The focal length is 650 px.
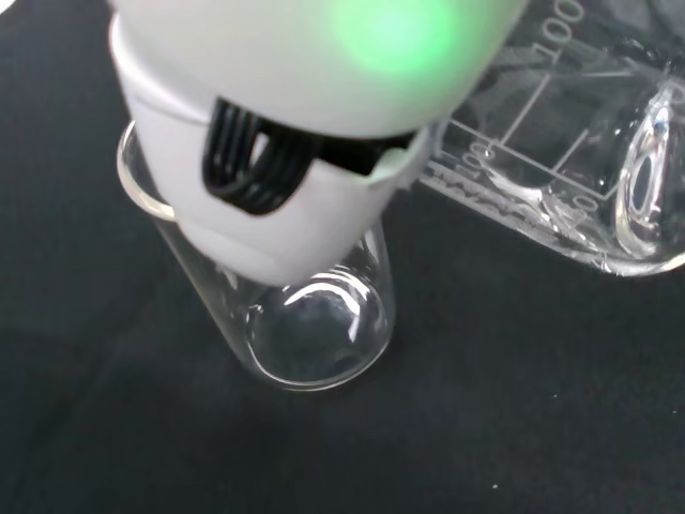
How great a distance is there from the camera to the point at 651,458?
0.642 feet

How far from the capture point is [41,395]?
0.25m

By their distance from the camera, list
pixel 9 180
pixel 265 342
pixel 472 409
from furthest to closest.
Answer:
1. pixel 9 180
2. pixel 265 342
3. pixel 472 409

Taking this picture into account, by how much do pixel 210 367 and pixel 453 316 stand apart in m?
0.09

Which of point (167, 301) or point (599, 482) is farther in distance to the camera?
point (167, 301)

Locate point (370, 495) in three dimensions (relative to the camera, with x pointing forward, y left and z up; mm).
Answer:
(204, -8, -74)

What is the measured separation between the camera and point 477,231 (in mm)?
260

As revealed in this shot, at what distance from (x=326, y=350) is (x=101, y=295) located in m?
0.10

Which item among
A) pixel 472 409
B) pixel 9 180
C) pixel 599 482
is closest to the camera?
pixel 599 482

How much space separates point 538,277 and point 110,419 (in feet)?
0.54

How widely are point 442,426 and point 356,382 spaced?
0.03 meters

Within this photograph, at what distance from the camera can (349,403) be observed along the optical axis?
224mm

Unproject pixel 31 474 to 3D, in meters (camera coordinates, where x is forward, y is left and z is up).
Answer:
(0.229, 0.109, -0.075)

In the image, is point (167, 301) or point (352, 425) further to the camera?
point (167, 301)

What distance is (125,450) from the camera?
0.749ft

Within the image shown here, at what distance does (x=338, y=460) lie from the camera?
212mm

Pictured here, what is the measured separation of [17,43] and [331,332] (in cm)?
31.6

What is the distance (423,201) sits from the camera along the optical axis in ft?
0.90

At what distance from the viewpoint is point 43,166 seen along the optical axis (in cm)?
33.6

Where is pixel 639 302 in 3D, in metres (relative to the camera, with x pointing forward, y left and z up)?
(0.228, -0.102, -0.015)

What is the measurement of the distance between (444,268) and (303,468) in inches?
3.60

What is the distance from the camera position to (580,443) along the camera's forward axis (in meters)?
0.20

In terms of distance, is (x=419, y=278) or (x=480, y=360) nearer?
(x=480, y=360)
